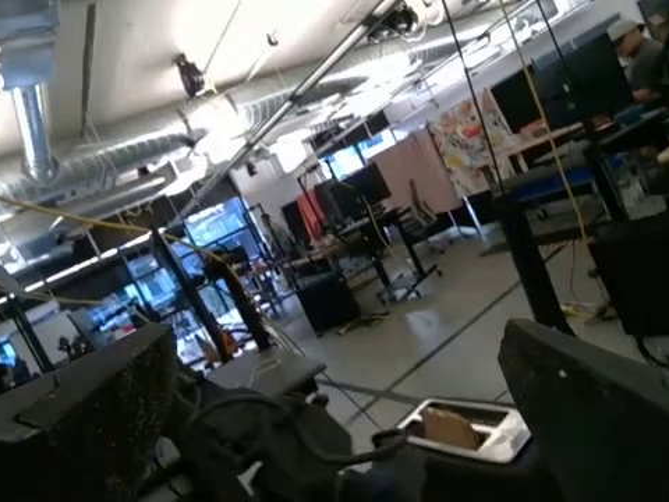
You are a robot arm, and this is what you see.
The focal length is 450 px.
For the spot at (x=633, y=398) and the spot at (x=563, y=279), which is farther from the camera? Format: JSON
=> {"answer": "spot at (x=563, y=279)"}
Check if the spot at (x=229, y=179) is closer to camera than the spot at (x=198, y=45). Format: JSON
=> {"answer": false}
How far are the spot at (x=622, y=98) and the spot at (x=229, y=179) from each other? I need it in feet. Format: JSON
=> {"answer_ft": 12.6}
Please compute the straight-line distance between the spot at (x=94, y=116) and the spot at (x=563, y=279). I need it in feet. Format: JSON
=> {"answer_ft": 14.0}
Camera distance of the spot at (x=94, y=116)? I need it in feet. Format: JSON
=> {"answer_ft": 13.3}
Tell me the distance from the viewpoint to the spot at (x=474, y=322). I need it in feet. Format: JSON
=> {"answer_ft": 11.6}
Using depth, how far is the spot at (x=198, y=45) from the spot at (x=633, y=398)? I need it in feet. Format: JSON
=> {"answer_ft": 14.2}
